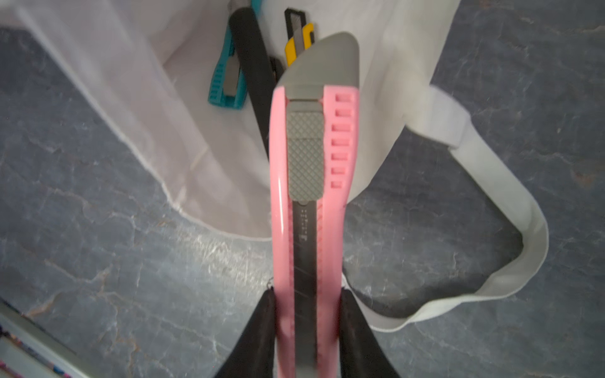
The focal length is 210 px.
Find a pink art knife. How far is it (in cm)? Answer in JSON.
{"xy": [311, 164], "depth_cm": 7.5}
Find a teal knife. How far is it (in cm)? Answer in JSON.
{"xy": [225, 85], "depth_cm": 20.8}
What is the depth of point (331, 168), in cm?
7.6
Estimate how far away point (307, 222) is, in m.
0.079
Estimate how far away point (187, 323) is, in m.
0.215
